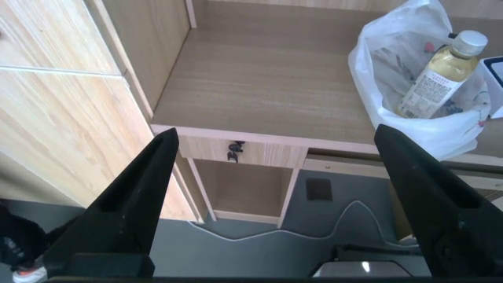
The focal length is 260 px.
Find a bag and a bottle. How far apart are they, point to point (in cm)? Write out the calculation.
Bag: pixel (401, 39), depth ≈ 58.8 cm
Bottle: pixel (451, 66), depth ≈ 40.6 cm
Gap across the image ≈ 12.1 cm
Depth gap = 58.8 - 40.6 = 18.2 cm
Straight-line distance = √(gap across the image² + depth gap²) = √(12.1² + 18.2²) = 21.9 cm
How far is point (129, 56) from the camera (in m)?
0.41
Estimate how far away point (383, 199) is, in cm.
116.7
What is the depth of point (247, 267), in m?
1.01
